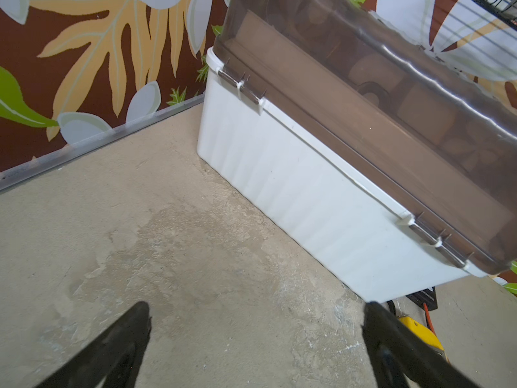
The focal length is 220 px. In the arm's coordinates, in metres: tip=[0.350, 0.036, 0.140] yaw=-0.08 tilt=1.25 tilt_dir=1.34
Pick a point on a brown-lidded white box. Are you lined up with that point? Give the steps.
Brown-lidded white box: at (317, 188)
Going straight down, the gripper lands at: (193, 362)
Gap right in the image ~ 0.082 m
Gap up in the image ~ 0.127 m
Image right, in the arm's axes = (cos(yaw), sin(yaw)) = (cos(-0.08), sin(-0.08)) = (0.997, -0.080)
Image up, in the arm's axes = (-sin(yaw), cos(yaw)) = (0.080, 0.997)
Move = gap right * image right + gap up * image up = 0.082 * (0.997, -0.080) + 0.127 * (0.080, 0.997) = (0.092, 0.120) m
Target = tip + move = (0.350, 0.036) + (0.092, 0.120) = (0.442, 0.156) m
Length of the move = sqrt(0.092**2 + 0.120**2) = 0.151 m
Lined up (within 0.02 m)? 0.151 >= 0.02, so no
